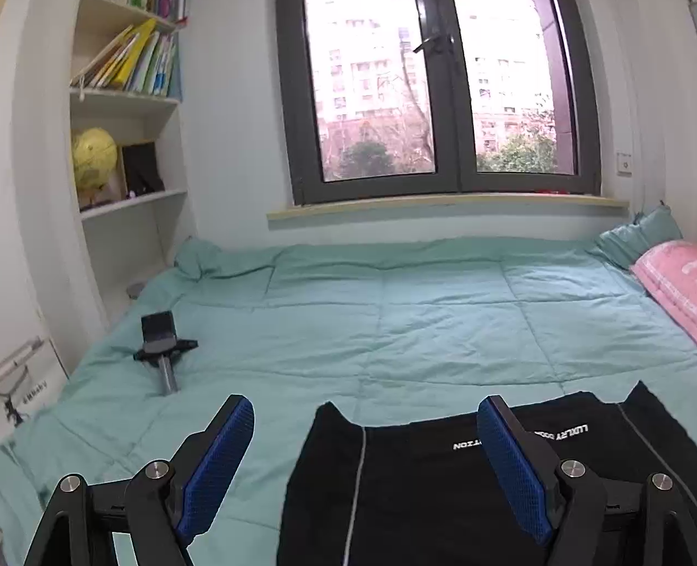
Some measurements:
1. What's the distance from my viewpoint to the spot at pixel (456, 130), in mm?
1175 mm
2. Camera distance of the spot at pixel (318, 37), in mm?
1114 mm
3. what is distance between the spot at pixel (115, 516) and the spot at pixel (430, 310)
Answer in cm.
86.1 cm
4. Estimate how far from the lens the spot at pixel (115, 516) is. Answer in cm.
6.2 cm
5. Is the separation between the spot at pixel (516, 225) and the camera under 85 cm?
no
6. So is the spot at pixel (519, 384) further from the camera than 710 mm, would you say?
no
